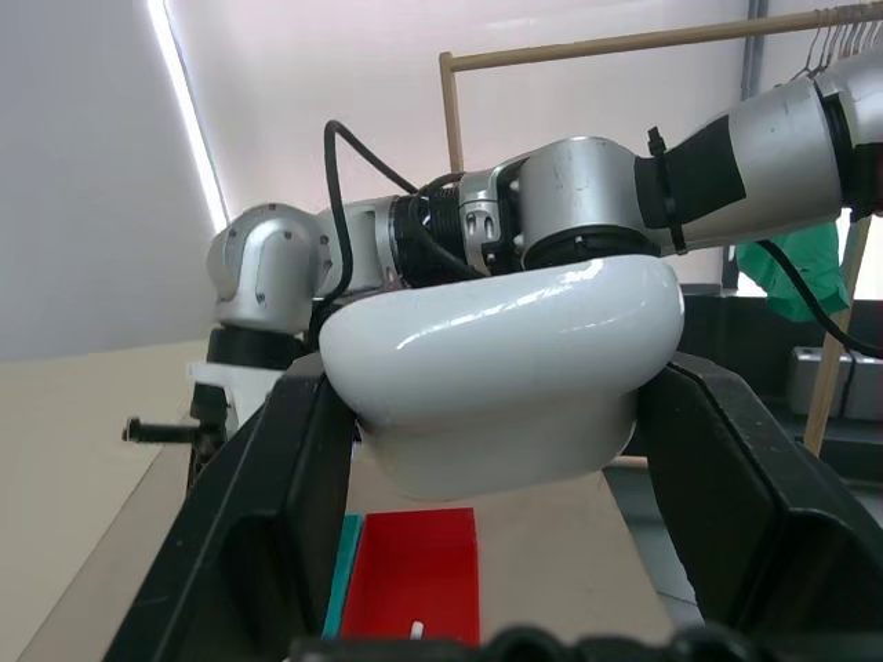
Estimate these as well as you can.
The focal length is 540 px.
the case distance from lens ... 8 centimeters.
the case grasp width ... 5 centimeters.
